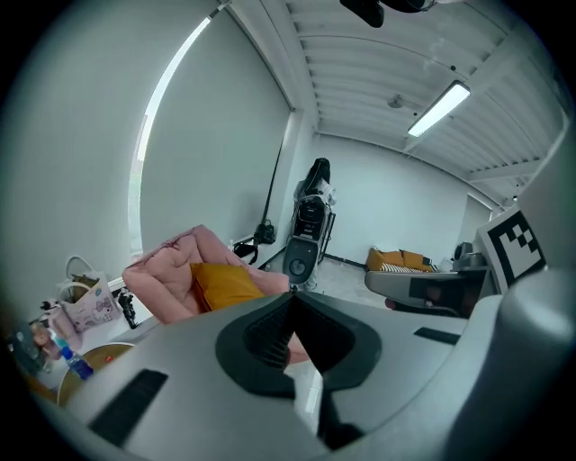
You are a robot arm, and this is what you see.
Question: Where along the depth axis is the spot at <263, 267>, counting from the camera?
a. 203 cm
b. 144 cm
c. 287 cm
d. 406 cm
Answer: a

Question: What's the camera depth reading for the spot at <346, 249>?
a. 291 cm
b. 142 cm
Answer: a

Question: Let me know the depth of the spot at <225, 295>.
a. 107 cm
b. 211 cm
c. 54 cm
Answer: c

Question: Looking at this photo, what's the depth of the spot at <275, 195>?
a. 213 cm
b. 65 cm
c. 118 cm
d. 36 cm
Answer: a

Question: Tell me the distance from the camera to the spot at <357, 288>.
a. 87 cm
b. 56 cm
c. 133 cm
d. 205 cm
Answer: d

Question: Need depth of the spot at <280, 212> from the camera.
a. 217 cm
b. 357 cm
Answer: a

